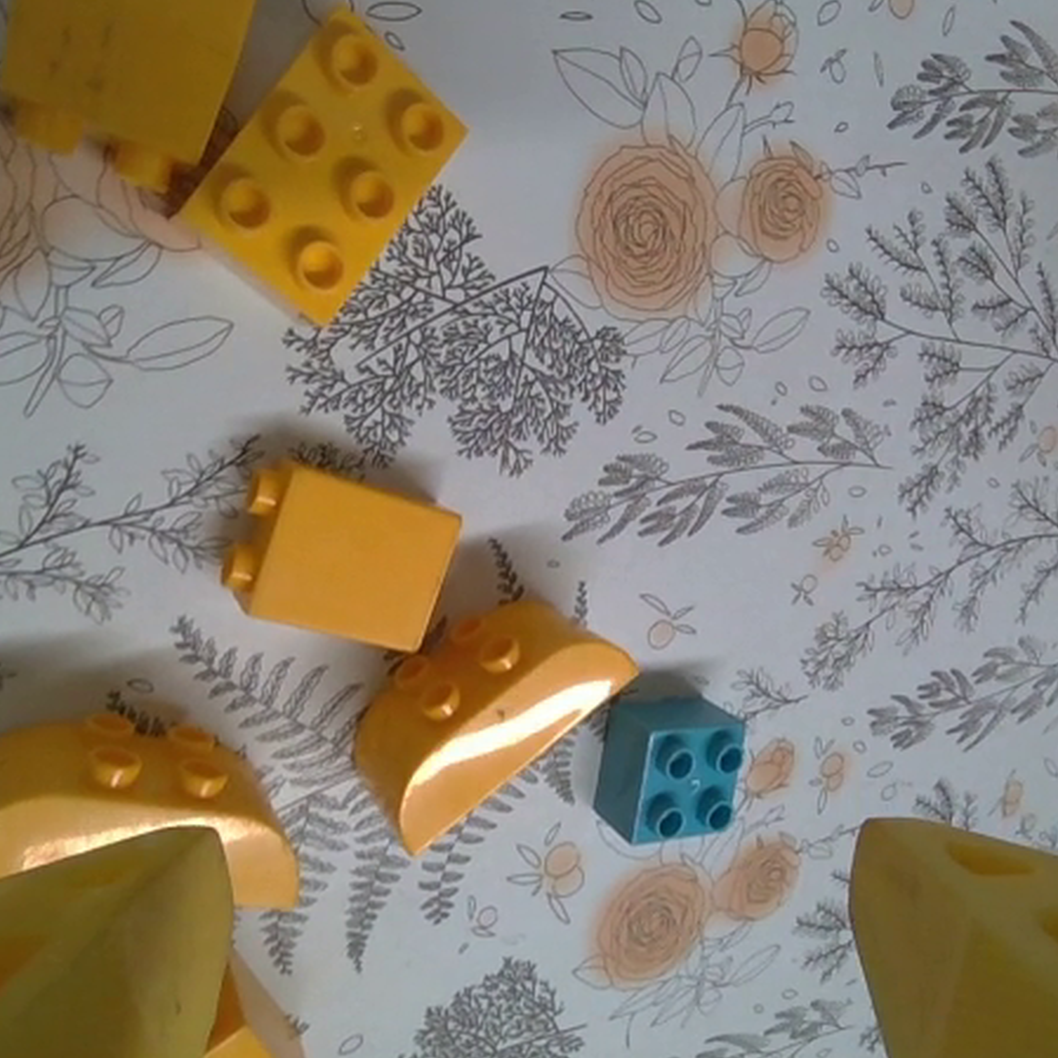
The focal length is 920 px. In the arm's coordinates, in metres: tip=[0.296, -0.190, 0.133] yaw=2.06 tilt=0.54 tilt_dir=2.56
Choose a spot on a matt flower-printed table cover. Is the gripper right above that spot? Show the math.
Matt flower-printed table cover: at (816, 326)
Spot straight below the gripper: (293, 610)
Offset right in the picture ≈ 0.149 m
Offset up in the picture ≈ 0.054 m
Picture right, in the arm's axes = (cos(yaw), sin(yaw)) = (cos(2.06), sin(2.06)) = (-0.470, 0.883)
Picture up, in the arm's axes = (-sin(yaw), cos(yaw)) = (-0.883, -0.470)
Move = offset right × picture right + offset up × picture up = 0.149 × (-0.470, 0.883) + 0.054 × (-0.883, -0.470) = (-0.118, 0.106) m
Goal = tip + move = (0.296, -0.190) + (-0.118, 0.106) = (0.178, -0.084) m
Distance to move = √((-0.118)² + 0.106²) = 0.159 m
Lined up (within 0.02 m)? 0.159 ≥ 0.02, so no
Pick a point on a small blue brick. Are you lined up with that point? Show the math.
Small blue brick: at (670, 762)
Spot straight below the gripper: (293, 610)
Offset right in the picture ≈ 0.088 m
Offset up in the picture ≈ -0.051 m
Picture right, in the arm's axes = (cos(yaw), sin(yaw)) = (cos(2.06), sin(2.06)) = (-0.470, 0.883)
Picture up, in the arm's axes = (-sin(yaw), cos(yaw)) = (-0.883, -0.470)
Move = offset right × picture right + offset up × picture up = 0.088 × (-0.470, 0.883) + (-0.051) × (-0.883, -0.470) = (0.004, 0.102) m
Goal = tip + move = (0.296, -0.190) + (0.004, 0.102) = (0.300, -0.088) m
Distance to move = √(0.004² + 0.102²) = 0.102 m
Lined up (within 0.02 m)? 0.102 ≥ 0.02, so no
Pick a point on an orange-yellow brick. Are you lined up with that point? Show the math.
Orange-yellow brick: at (323, 173)
Spot straight below the gripper: (293, 610)
Offset right in the picture ≈ 0.009 m
Offset up in the picture ≈ 0.083 m
Picture right, in the arm's axes = (cos(yaw), sin(yaw)) = (cos(2.06), sin(2.06)) = (-0.470, 0.883)
Picture up, in the arm's axes = (-sin(yaw), cos(yaw)) = (-0.883, -0.470)
Move = offset right × picture right + offset up × picture up = 0.009 × (-0.470, 0.883) + 0.083 × (-0.883, -0.470) = (-0.078, -0.031) m
Goal = tip + move = (0.296, -0.190) + (-0.078, -0.031) = (0.218, -0.221) m
Distance to move = √((-0.078)² + (-0.031)²) = 0.084 m
Lined up (within 0.02 m)? 0.084 ≥ 0.02, so no
